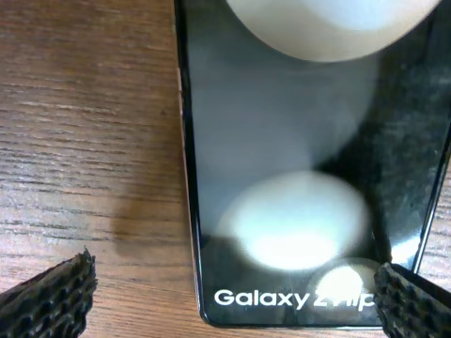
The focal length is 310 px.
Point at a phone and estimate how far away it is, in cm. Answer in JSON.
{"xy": [320, 122], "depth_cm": 8.2}
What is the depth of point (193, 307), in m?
0.114
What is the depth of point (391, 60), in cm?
7.5
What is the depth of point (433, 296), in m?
0.072
